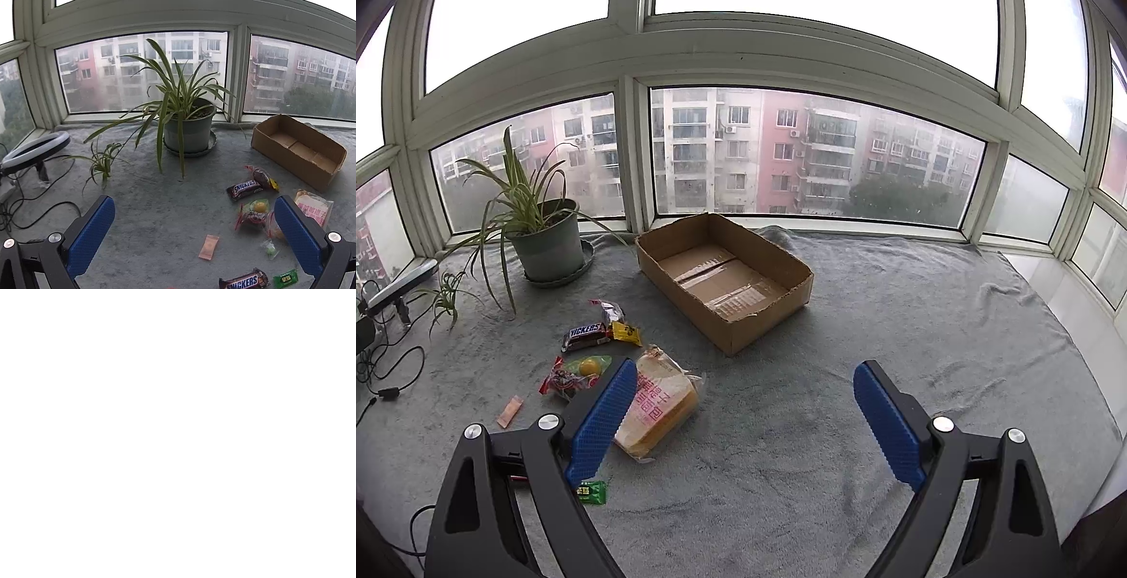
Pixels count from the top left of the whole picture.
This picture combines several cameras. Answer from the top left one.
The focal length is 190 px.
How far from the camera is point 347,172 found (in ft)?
1.296

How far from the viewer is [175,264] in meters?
0.275

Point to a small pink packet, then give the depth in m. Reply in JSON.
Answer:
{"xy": [209, 247], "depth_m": 0.296}

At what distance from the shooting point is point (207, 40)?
0.521 metres

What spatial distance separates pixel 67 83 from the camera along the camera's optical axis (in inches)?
25.43

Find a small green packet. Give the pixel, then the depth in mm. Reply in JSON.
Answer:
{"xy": [286, 278], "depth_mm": 220}

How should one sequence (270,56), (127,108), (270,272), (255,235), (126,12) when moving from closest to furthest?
(270,272), (255,235), (126,12), (270,56), (127,108)

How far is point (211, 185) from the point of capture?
0.421 metres

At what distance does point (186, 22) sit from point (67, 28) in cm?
38.8

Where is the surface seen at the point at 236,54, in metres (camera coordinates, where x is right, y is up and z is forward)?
(0.168, 0.264, 0.498)

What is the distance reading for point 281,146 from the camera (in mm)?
423

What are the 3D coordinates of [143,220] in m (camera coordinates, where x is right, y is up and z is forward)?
(-0.069, -0.148, 0.352)

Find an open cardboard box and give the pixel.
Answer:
(298, 149)

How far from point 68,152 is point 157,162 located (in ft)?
0.986

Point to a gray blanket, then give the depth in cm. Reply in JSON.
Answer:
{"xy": [149, 214], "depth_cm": 36.3}

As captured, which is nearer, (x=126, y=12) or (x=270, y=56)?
(x=126, y=12)

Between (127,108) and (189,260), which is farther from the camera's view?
(127,108)

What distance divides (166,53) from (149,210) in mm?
460

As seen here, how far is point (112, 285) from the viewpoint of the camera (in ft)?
0.782

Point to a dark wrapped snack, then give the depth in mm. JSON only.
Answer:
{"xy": [261, 176], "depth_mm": 389}

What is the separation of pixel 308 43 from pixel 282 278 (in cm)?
64.7

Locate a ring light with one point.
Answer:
[36, 152]

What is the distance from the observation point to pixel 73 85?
0.650 metres
